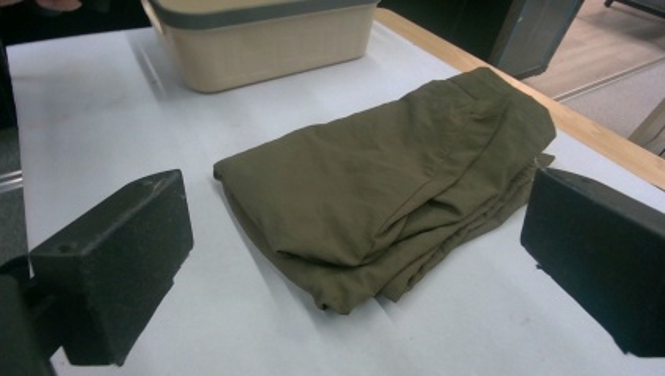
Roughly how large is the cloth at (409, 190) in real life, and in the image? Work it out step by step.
Actual size ~ 26.3 cm
Edges: (260, 249), (555, 133)
Apparent size = sqrt((555 - 260)**2 + (249 - 133)**2) = 317 px
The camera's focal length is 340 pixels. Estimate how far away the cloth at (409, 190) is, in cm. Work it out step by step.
Depth = focal length * actual size / apparent size = 340 * 26.3 / 317 = 28.2 cm
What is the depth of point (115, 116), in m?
0.34
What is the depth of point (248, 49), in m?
0.37
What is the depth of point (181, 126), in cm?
34.0
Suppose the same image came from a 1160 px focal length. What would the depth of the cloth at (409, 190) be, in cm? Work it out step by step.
Depth = focal length * actual size / apparent size = 1160 * 26.3 / 317 = 96.2 cm
